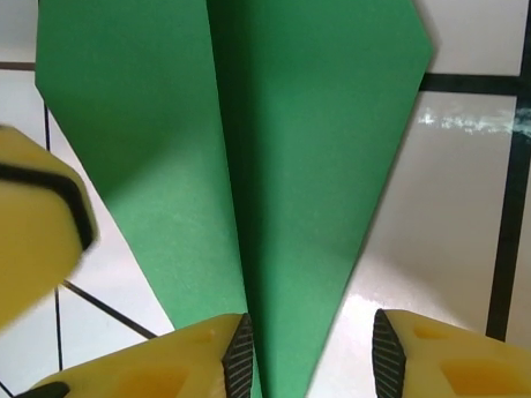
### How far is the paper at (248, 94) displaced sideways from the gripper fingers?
Left: 1.7 cm.

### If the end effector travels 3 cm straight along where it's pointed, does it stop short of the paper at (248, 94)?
Yes.

